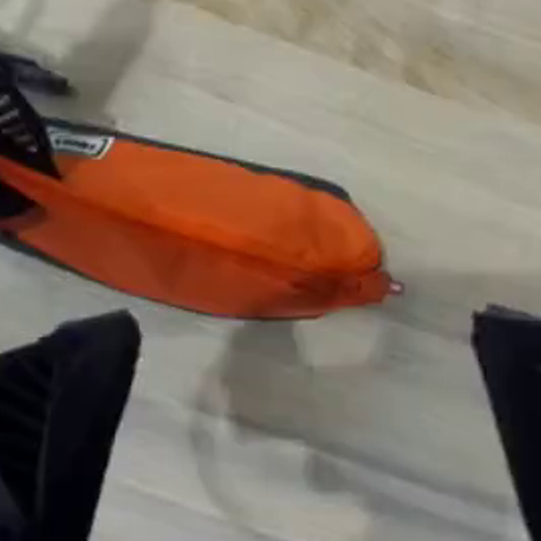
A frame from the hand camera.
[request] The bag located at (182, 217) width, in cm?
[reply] Something like 8.2 centimeters.
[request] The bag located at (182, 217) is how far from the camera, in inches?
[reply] It's about 13.9 inches away.
